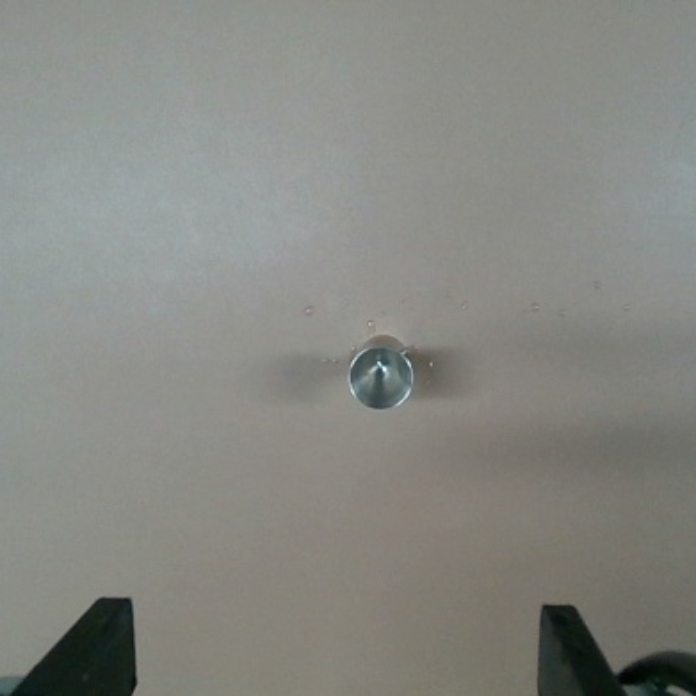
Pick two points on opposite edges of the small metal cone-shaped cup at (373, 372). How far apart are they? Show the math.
True span ≈ 5.5 cm
Edges: (349, 372), (413, 372)
Span in the image = 413 − 349 = 64 px
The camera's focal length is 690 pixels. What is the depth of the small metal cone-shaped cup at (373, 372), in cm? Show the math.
Distance = focal length × true span ÷ span in the image = 690 × 5.5 ÷ 64 = 59.3 cm
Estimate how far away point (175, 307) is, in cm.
62.2
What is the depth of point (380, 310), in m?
0.619
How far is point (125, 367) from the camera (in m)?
0.632
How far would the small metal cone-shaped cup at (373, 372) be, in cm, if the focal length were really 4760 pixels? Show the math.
Distance = focal length × true span ÷ span in the image = 4760 × 5.5 ÷ 64 = 409.1 cm
